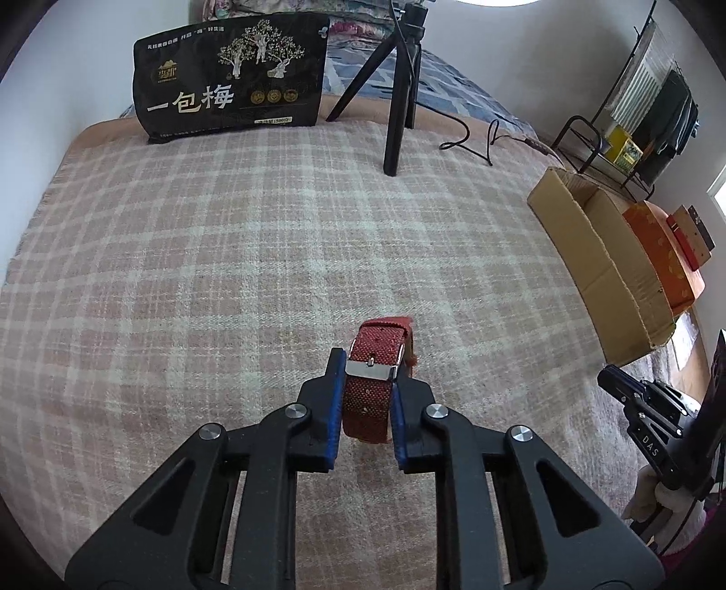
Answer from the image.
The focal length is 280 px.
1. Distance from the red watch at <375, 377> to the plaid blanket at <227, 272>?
approx. 139 millimetres
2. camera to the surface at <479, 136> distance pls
approx. 405 millimetres
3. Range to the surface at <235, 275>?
approx. 184 millimetres
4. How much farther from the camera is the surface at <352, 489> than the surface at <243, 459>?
approx. 70 millimetres
